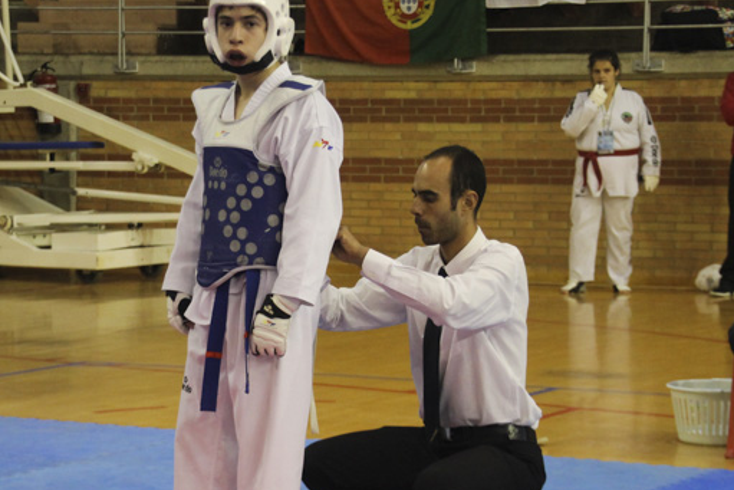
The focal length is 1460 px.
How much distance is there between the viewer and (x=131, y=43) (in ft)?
52.7

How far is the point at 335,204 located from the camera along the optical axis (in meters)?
4.22

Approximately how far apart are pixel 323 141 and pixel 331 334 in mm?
6461

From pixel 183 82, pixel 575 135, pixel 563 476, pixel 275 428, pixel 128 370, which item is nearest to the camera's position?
pixel 275 428

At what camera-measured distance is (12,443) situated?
6684mm

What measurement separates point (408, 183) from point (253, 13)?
10.5 meters

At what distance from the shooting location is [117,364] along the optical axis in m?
9.03

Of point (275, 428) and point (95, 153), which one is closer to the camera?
point (275, 428)

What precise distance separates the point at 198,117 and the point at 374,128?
34.1ft

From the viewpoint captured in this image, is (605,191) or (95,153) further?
(95,153)

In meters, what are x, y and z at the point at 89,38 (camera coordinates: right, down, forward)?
(-3.05, -2.28, 16.06)

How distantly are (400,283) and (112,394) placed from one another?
13.9 feet

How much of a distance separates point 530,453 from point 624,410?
325 cm

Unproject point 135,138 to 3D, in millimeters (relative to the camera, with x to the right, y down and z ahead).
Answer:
(-2152, -990, 13567)

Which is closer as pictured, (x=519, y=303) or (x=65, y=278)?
(x=519, y=303)

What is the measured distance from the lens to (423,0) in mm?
13890

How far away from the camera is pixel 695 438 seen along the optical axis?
684 cm

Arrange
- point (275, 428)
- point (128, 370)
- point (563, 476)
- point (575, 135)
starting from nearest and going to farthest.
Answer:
point (275, 428)
point (563, 476)
point (128, 370)
point (575, 135)

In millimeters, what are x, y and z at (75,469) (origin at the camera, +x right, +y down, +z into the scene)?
(-1238, 952, 6155)

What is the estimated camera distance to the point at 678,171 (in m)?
13.7

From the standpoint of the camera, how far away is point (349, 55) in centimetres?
1446

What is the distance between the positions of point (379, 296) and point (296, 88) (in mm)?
706

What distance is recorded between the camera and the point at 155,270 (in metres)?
14.0
